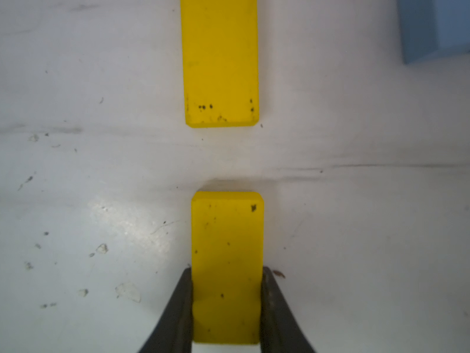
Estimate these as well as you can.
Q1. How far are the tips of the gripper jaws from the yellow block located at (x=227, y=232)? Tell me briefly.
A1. From the fingertips, the distance to the yellow block located at (x=227, y=232) comes to 3.2 centimeters.

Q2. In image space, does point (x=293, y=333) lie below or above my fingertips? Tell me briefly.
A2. Point (x=293, y=333) appears below the fingertips in the image.

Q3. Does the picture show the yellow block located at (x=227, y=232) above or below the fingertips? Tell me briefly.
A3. The yellow block located at (x=227, y=232) appears above the fingertips in the picture.

